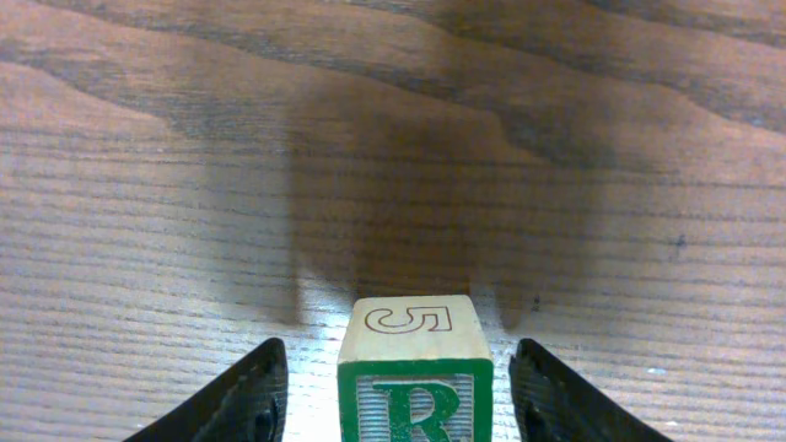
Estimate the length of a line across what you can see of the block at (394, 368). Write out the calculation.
Actual size: about 3.0 cm
Edge pixels: (338, 368), (493, 368)
Size in the image = 493 - 338 = 155 px
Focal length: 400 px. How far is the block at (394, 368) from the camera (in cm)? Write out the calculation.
Distance = focal length * actual size / size in the image = 400 * 3.0 / 155 = 7.7 cm
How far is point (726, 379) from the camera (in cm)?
10.7
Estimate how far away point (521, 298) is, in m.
0.10
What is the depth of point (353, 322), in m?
0.09
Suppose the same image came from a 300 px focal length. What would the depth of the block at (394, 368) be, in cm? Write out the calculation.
Distance = focal length * actual size / size in the image = 300 * 3.0 / 155 = 5.8 cm
